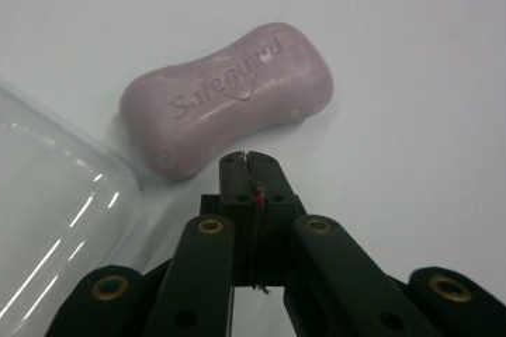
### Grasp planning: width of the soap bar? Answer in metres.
It measures about 0.039 m.

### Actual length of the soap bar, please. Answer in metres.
Around 0.089 m, longest side.

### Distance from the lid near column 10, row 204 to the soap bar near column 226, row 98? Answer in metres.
That's roughly 0.107 m.

